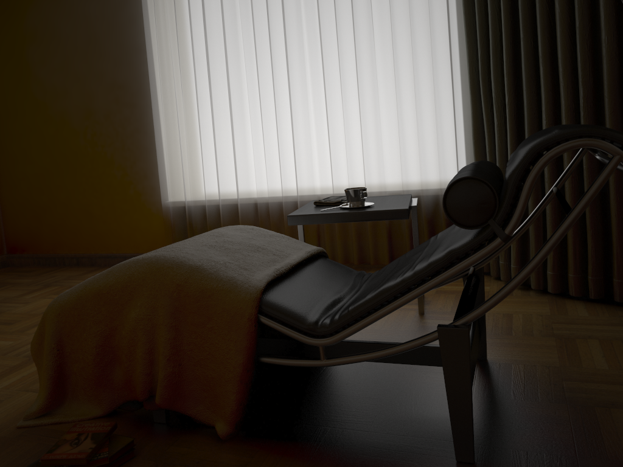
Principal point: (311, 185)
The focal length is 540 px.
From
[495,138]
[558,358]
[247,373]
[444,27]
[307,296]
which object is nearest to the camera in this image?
[247,373]

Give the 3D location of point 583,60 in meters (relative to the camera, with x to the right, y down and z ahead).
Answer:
(1.14, -0.53, 2.26)

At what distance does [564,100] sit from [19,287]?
138 inches

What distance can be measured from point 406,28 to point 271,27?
2.75 feet

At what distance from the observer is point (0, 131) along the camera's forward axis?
4385 millimetres

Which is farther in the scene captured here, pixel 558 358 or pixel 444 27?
pixel 444 27

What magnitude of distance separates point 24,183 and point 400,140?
311 centimetres

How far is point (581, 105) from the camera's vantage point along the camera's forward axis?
2.29 m

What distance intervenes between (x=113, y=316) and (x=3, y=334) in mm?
1383

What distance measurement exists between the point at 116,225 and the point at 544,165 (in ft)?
11.5

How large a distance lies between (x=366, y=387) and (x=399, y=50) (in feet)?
6.55

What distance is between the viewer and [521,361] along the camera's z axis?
185 centimetres

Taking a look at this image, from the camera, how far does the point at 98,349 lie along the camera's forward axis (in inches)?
66.6

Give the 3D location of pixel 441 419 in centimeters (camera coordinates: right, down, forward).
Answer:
(37, 66, 152)

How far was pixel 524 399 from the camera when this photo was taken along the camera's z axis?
1.59 m

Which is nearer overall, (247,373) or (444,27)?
(247,373)

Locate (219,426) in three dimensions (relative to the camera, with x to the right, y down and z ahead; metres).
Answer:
(-0.26, 0.67, 1.50)

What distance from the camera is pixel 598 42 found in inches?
89.5

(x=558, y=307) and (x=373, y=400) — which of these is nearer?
(x=373, y=400)

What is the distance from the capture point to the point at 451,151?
3.08 m

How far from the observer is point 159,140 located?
3.75 metres

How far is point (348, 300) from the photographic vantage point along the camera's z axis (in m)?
1.67

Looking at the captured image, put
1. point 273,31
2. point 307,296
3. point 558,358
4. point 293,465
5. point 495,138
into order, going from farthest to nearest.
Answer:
point 273,31, point 495,138, point 558,358, point 307,296, point 293,465
